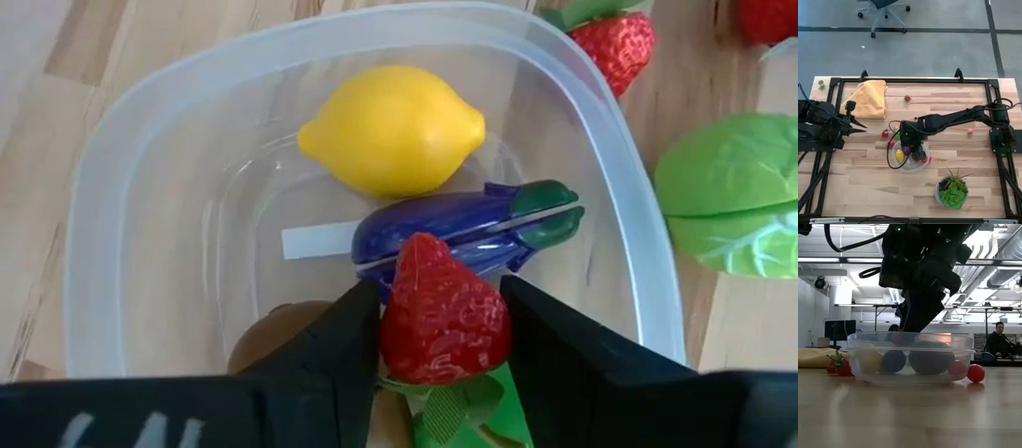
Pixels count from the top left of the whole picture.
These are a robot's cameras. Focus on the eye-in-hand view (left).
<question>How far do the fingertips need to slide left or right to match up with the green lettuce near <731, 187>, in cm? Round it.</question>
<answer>8 centimetres right</answer>
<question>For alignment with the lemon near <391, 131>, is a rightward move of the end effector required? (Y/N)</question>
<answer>N</answer>
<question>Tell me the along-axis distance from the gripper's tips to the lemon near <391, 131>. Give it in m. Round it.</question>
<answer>approximately 0.03 metres</answer>
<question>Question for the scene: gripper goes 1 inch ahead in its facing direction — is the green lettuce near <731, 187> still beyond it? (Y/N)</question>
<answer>N</answer>
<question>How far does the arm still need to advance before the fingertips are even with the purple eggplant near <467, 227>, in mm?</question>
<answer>approximately 15 millimetres</answer>
